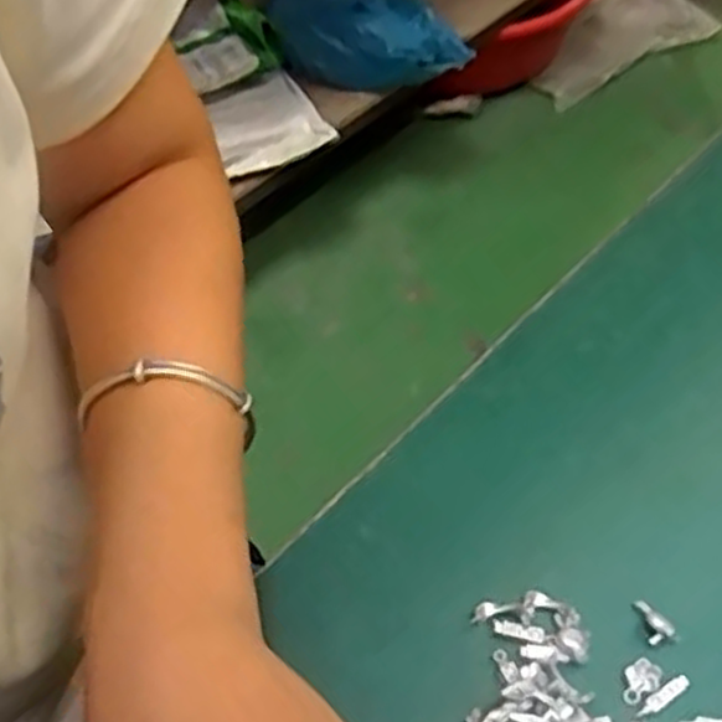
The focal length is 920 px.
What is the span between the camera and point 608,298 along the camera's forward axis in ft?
1.37

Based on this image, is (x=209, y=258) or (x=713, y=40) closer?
(x=209, y=258)

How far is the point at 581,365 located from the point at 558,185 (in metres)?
1.25

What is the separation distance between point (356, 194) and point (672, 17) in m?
0.71

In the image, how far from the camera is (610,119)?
164.9cm

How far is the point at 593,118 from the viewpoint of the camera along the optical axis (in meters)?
1.64

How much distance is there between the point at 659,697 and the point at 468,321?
1.07 m

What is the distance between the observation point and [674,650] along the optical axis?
1.058 ft

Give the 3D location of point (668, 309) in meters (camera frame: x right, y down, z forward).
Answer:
(0.134, -0.022, 0.419)

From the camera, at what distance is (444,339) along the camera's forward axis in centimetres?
131.9

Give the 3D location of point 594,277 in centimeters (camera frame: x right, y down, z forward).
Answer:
(10.3, -3.7, 42.3)

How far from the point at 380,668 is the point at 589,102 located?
148.2 centimetres

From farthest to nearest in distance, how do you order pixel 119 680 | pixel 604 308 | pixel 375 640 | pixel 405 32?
pixel 405 32
pixel 604 308
pixel 375 640
pixel 119 680

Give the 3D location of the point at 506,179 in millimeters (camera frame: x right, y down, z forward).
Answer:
(237, -298, 1565)

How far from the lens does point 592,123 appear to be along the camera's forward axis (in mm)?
1635

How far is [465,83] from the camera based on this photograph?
1.59m

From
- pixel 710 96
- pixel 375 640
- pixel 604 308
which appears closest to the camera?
pixel 375 640

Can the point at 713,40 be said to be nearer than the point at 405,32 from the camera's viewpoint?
No

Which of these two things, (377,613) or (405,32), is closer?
(377,613)

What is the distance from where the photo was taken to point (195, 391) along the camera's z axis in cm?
31.3

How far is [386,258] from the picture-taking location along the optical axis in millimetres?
1359

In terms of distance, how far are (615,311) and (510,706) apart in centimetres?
18.7

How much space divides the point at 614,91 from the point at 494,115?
24.4 cm
